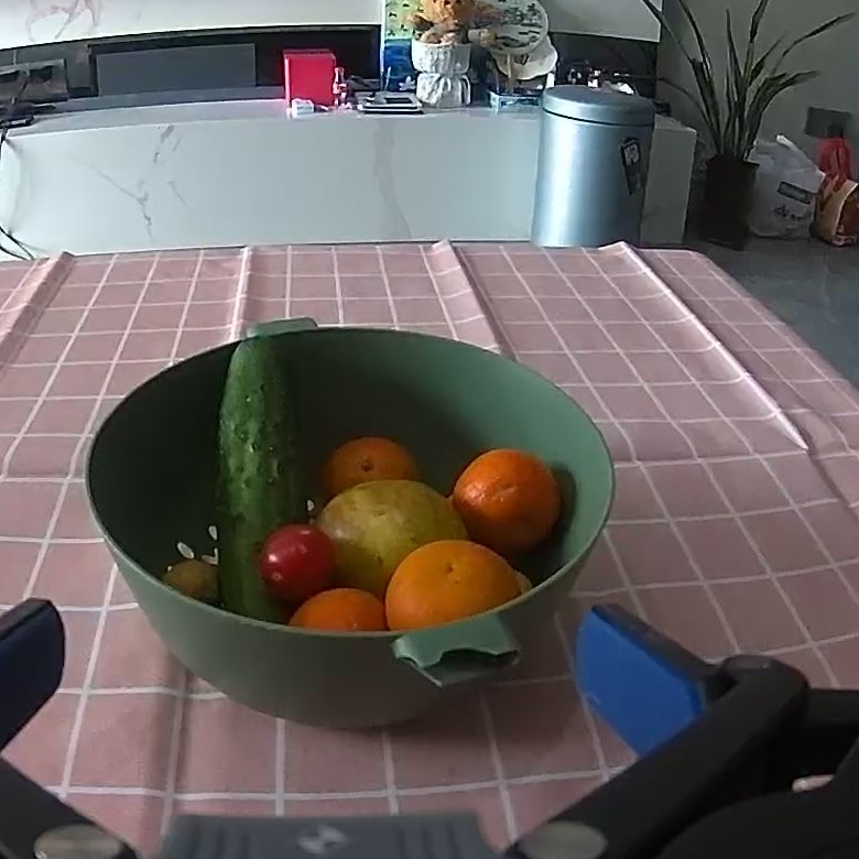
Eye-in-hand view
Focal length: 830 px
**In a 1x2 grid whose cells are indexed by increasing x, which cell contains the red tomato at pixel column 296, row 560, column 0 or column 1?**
Column 0

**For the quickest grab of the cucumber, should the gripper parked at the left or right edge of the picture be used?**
Left

